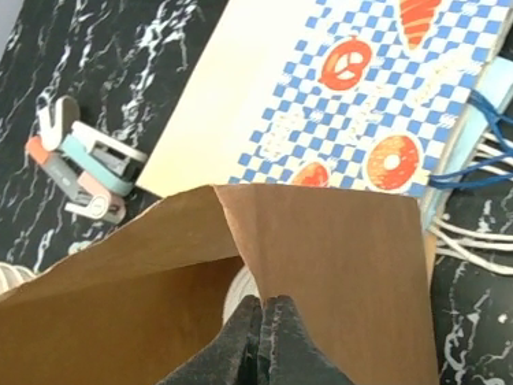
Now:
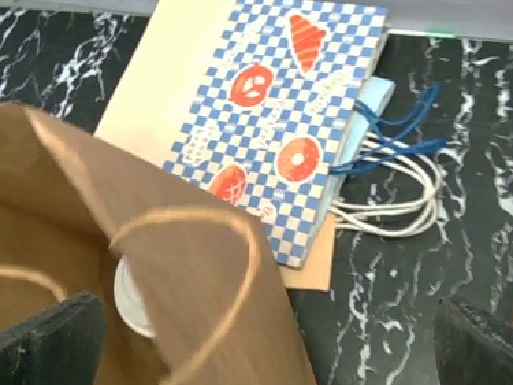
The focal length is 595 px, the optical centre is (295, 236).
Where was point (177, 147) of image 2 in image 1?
[256, 136]
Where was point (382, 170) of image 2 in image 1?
[501, 186]
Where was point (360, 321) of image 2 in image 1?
[456, 372]
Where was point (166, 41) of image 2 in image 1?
[254, 6]
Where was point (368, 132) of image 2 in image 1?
[486, 132]
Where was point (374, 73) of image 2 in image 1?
[500, 53]
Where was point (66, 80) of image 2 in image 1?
[148, 44]
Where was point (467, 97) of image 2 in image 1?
out of view
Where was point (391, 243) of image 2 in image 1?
[504, 279]
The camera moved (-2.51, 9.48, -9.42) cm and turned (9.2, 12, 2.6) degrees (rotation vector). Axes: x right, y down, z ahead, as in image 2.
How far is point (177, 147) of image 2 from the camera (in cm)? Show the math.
Same point in image 1: (256, 136)
Lens distortion: small
With the camera's turn undone = (256, 136) rotated by (-9.2, -12, -2.6) degrees = (126, 236)
Parallax in y = 236 - 147 = 89 px
Pixels from centre = 236 - 236 = 0 px
Depth = (focal length · move down - pixels from centre · move ahead) / parallax = (595 · 9.48 - 0 · (-9.42)) / 89 = (5640.6 - 0) / 89 = 5640.6 / 89 = 63.4 cm
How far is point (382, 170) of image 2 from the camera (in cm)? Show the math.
Same point in image 1: (501, 186)
Lens distortion: small
With the camera's turn undone = (501, 186) rotated by (-9.2, -12, -2.6) degrees = (368, 276)
Parallax in y = 276 - 170 = 106 px
Pixels from centre = 276 - 236 = 40 px
Depth = (focal length · move down - pixels from centre · move ahead) / parallax = (595 · 9.48 - 40 · (-9.42)) / 106 = (5640.6 - (-376.8)) / 106 = 6017.4 / 106 = 56.8 cm
